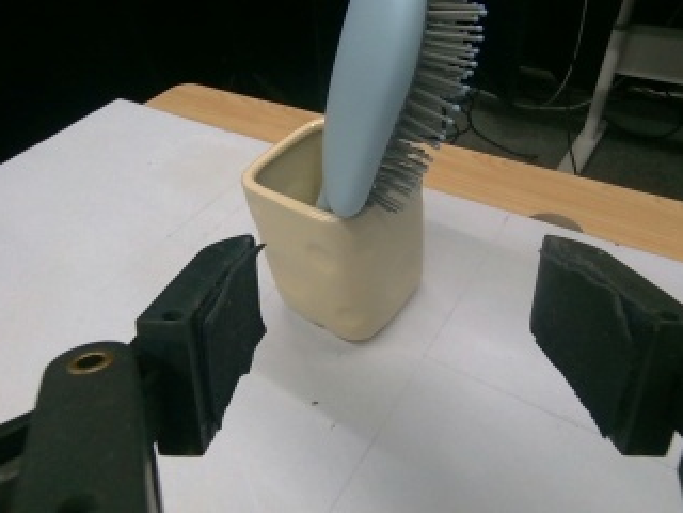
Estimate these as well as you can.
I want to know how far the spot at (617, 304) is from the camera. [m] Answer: 0.074
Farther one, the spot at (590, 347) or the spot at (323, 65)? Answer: spot at (323, 65)
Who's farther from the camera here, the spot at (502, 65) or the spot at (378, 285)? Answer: spot at (502, 65)
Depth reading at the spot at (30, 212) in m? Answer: 0.449
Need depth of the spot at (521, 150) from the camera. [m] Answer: 1.578
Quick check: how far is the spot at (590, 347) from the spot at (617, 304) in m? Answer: 0.011
